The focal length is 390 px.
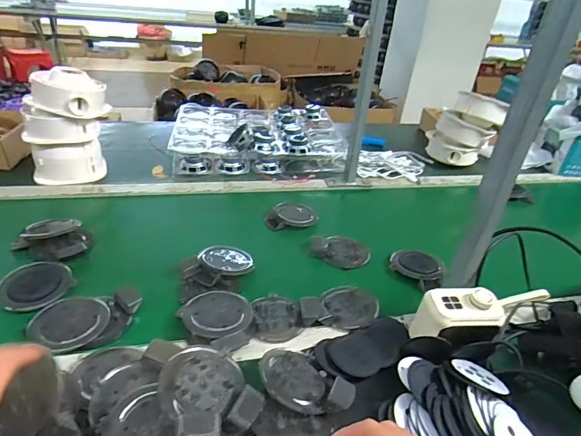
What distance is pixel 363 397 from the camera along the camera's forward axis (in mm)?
440

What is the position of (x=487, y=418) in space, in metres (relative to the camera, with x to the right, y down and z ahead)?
(0.202, 0.206, 0.398)

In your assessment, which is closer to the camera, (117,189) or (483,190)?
(483,190)

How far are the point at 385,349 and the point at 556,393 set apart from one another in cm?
20.5

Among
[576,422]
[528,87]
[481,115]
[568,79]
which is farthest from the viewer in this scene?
[568,79]

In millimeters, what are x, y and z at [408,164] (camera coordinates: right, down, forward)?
(305, -139, 1006)

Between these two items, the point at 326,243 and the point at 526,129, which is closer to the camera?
the point at 526,129

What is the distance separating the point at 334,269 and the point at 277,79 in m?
1.582

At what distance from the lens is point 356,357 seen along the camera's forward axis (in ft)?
1.566

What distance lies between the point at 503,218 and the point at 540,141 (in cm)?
27.0

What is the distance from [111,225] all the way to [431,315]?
67.9cm

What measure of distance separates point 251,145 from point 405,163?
0.405 m

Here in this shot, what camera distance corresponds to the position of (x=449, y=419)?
388mm

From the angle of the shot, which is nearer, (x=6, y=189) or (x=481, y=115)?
(x=6, y=189)

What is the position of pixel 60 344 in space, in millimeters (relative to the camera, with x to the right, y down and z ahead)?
(-269, 147, 451)

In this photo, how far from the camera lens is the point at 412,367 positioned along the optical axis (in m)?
0.430

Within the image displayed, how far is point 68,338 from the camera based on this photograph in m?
0.462

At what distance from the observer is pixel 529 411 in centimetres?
44.3

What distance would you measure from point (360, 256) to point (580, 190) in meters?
0.849

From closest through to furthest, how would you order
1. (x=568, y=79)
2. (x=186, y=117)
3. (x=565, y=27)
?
(x=565, y=27) → (x=186, y=117) → (x=568, y=79)

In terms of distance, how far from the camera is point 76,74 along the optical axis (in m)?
0.748

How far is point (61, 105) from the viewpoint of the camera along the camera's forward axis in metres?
0.722

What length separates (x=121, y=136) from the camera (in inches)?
40.31
